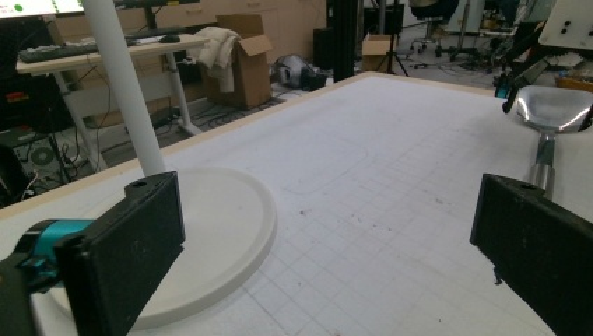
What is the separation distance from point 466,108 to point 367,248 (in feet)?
1.32

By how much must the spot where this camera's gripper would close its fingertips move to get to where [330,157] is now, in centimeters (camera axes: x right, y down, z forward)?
(3.7, -1.9, 29.7)

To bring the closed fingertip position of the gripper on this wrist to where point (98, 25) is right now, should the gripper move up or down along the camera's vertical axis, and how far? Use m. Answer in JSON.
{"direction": "up", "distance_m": 0.100}

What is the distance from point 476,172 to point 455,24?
468.0 cm

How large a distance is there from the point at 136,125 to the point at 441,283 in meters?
0.26

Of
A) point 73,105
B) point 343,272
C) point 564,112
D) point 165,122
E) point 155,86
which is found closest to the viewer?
point 343,272

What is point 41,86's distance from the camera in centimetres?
205.7

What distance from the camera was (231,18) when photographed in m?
2.45

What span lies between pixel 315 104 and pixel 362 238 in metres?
0.38

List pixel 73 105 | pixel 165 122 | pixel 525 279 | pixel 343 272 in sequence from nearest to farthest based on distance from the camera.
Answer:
pixel 525 279
pixel 343 272
pixel 73 105
pixel 165 122

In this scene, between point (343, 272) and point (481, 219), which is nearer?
point (481, 219)

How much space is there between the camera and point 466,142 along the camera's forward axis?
0.43 m

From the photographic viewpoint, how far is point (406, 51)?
390.2cm

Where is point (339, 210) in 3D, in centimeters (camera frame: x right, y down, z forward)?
(4.5, 4.5, 31.2)

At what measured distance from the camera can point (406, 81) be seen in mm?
706

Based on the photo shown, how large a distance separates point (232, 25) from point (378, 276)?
260.2 cm

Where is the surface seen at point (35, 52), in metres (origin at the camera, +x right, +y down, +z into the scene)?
(-1.149, -0.504, 1.329)

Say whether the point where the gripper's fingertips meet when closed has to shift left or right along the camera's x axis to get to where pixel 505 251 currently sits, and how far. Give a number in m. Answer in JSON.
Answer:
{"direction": "right", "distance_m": 0.044}

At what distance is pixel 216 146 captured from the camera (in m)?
0.46

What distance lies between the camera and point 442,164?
1.235 feet

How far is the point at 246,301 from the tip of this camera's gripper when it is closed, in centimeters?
15.6

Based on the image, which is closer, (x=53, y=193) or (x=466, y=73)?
(x=53, y=193)

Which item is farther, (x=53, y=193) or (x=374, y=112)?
(x=374, y=112)

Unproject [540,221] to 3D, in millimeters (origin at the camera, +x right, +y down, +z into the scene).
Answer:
(55, 12, 67)

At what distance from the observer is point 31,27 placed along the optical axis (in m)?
1.42

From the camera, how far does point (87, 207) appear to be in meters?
0.35

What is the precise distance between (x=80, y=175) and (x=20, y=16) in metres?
0.79
